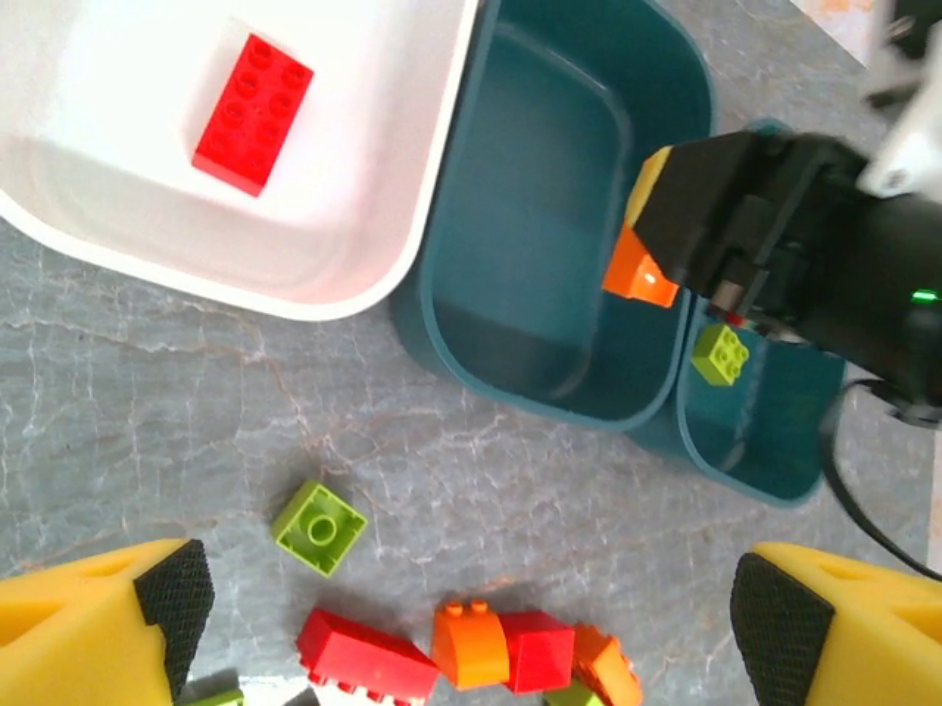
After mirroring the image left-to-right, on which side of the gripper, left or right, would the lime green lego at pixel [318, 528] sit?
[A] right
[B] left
[A] right
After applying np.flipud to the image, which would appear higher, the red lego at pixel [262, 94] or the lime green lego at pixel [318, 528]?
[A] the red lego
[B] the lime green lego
[B] the lime green lego
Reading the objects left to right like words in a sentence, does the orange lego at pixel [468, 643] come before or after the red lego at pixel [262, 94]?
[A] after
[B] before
[A] after
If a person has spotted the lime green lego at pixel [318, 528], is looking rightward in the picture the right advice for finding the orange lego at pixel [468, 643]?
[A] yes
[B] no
[A] yes
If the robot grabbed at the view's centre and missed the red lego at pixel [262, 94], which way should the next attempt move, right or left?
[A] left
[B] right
[A] left
